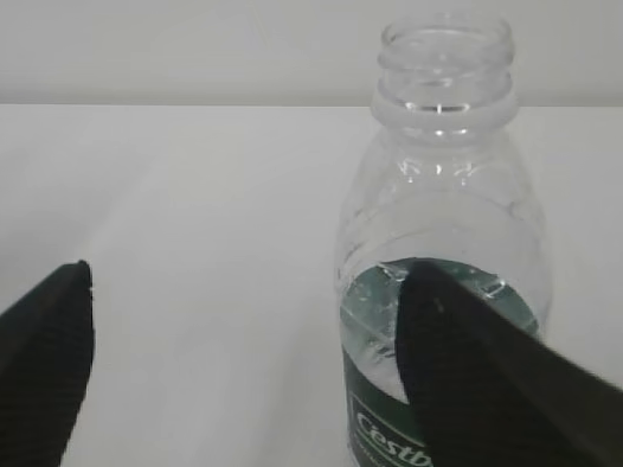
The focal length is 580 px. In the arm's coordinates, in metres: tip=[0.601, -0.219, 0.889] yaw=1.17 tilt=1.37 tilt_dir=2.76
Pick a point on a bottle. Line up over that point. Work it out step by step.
Bottle: pixel (442, 194)
Where the gripper would land: below the picture
Gap right in the picture ≈ 0.110 m
Gap up in the picture ≈ 0.188 m
Picture right, in the arm's axes = (cos(yaw), sin(yaw)) = (cos(1.17), sin(1.17)) = (0.390, 0.921)
Picture up, in the arm's axes = (-sin(yaw), cos(yaw)) = (-0.921, 0.390)
Move = gap right · picture right + gap up · picture up = 0.110 · (0.390, 0.921) + 0.188 · (-0.921, 0.390) = (-0.130, 0.175) m
New position = tip + move = (0.601, -0.219) + (-0.130, 0.175) = (0.471, -0.044) m
Distance to move = √((-0.130)² + 0.175²) = 0.218 m
Lined up before the move (within 0.02 m)? 0.218 ≥ 0.02, so no
